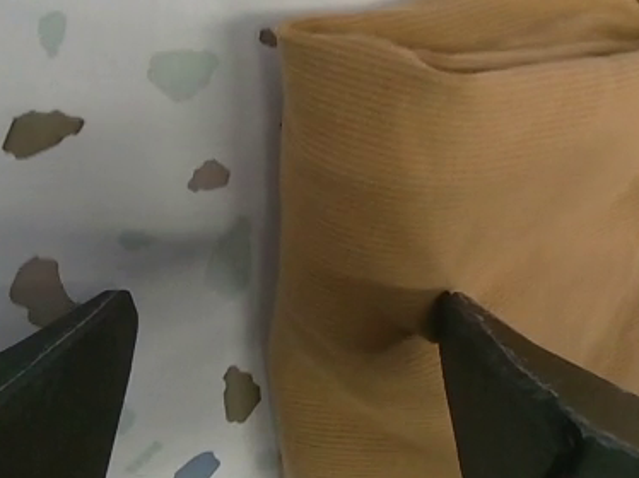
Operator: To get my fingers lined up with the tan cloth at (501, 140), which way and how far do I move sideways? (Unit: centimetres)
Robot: Right: 4.7 centimetres.
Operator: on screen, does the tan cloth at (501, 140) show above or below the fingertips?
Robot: Above.
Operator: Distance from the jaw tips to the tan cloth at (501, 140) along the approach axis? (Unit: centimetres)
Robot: 2.2 centimetres.
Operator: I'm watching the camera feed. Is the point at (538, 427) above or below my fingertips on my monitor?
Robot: Below.
